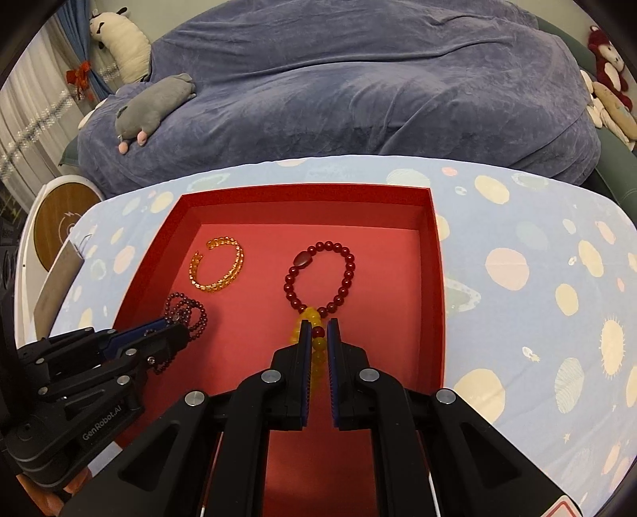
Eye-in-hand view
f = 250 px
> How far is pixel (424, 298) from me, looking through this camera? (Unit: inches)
I'd say 6.5 inches.
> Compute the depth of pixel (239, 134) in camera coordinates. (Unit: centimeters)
Depth: 64.9 centimeters.
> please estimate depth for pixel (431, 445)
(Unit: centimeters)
5.2 centimeters.
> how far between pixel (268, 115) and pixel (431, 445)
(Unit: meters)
Roughly 0.767 meters.
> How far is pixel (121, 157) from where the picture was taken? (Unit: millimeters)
That's 726 millimeters.
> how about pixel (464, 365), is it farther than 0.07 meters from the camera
yes
